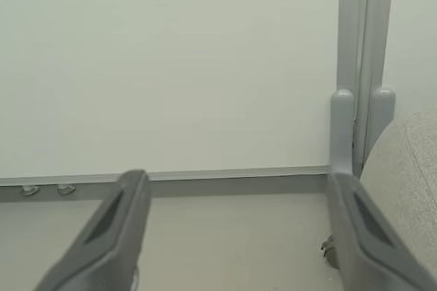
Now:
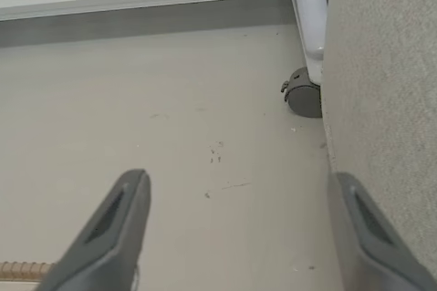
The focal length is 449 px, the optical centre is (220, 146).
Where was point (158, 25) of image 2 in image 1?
[225, 190]
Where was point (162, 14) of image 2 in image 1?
[228, 180]
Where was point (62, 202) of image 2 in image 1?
out of view
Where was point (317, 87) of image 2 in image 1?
hidden
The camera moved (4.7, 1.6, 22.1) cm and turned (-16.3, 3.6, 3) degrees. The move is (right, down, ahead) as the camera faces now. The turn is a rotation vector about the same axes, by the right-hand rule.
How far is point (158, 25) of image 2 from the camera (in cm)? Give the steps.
In image 1: (225, 190)
Lens distortion: small
Corrected for the turn = (225, 190) rotated by (16.3, -3.6, -3) degrees = (195, 62)
Parallax in x = 195 - 158 = 37 px
Pixels from centre = 195 - 220 = -25 px
Depth = (focal length × move right - pixels from centre × move ahead) / parallax = (449 × 4.7 - (-25) × 22.1) / 37 = (2110.3 - (-552.5)) / 37 = 2662.8 / 37 = 72.0 cm
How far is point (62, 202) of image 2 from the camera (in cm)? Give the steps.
In image 1: out of view, so can't triangulate
Depth by eye ≈ 51.0 cm
